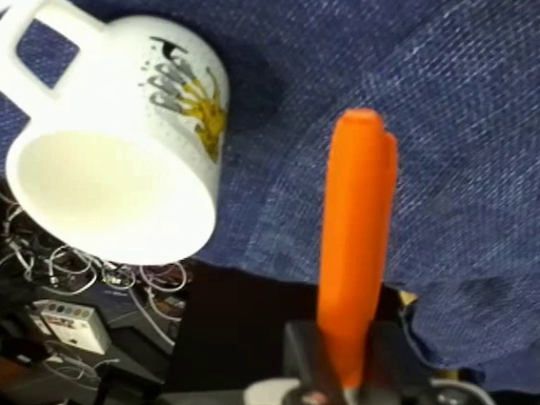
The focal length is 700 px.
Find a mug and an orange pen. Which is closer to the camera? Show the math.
Mug: at (112, 162), depth ≈ 29.9 cm
Orange pen: at (362, 167), depth ≈ 14.6 cm
Comparison: 14.6 < 29.9
Answer: orange pen
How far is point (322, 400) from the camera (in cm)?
12.7
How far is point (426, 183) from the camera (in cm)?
35.8
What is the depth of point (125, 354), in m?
2.363
